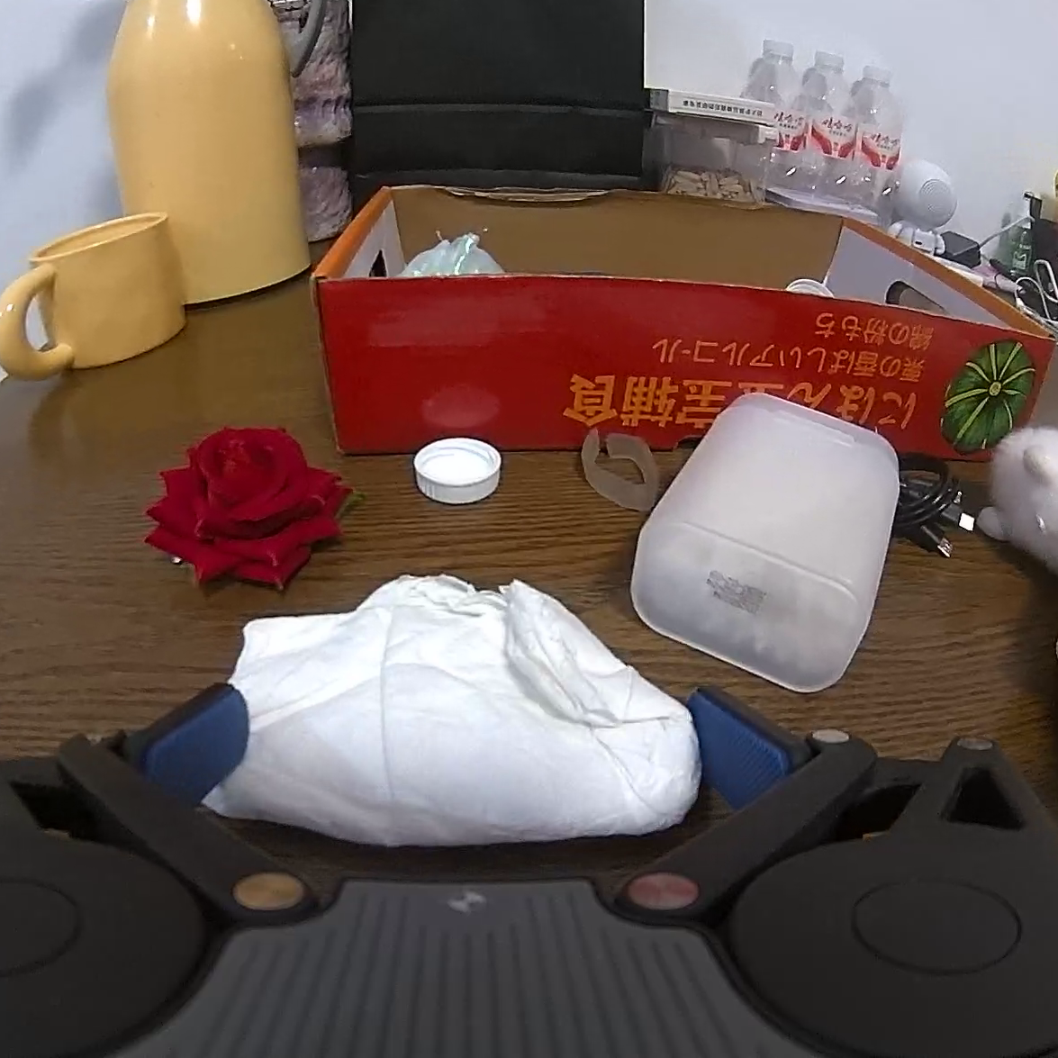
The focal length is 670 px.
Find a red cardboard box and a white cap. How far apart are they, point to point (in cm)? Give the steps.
Red cardboard box: at (635, 311), depth: about 21.5 cm
White cap: at (459, 470), depth: about 22.9 cm
Offset across the image: about 8.1 cm
Depth offset = 22.9 - 21.5 = 1.4 cm
Straight-line distance = sqrt(offset across the image^2 + depth offset^2) = sqrt(8.1^2 + 1.4^2) = 8.2 cm
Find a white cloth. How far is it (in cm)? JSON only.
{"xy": [439, 714], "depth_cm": 12.1}
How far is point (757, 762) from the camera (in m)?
0.104
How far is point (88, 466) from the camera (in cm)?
26.3
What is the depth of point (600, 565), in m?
0.204
